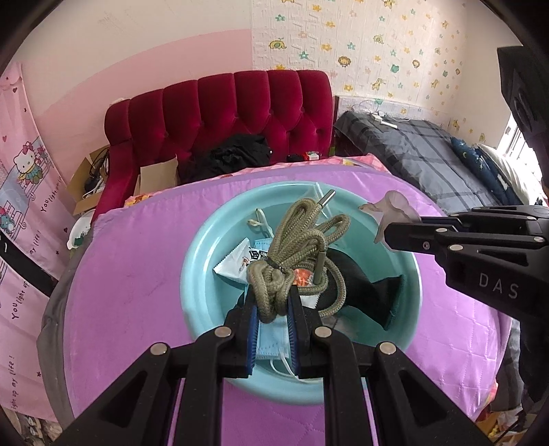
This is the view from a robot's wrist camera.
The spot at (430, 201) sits 39.4 centimeters from the camera.
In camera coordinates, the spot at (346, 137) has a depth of 120.2 centimeters.
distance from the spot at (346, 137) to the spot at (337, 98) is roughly 27.5 centimeters
